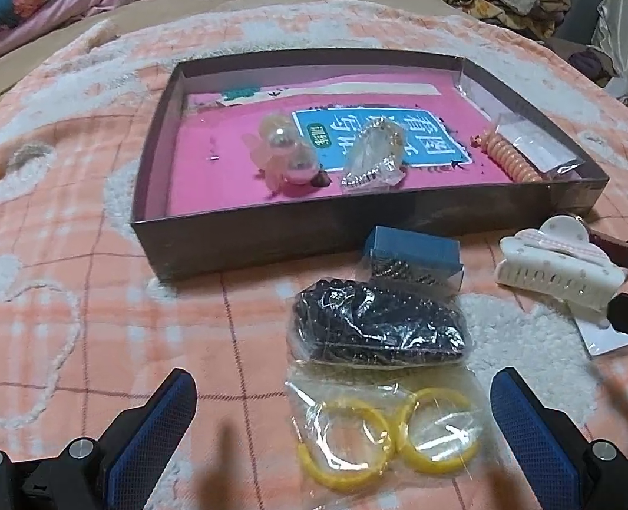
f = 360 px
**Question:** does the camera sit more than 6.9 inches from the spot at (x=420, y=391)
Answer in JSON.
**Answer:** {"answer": false}

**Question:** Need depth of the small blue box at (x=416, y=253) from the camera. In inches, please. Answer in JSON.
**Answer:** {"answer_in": 6.0}

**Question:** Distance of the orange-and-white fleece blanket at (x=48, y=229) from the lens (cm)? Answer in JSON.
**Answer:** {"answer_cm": 19.9}

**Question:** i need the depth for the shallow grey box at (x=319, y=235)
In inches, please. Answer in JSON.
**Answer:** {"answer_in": 6.8}

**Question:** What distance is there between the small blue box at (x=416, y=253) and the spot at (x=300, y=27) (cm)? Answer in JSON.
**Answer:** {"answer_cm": 52.2}

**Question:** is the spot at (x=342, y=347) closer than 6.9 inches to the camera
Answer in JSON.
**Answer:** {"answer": true}

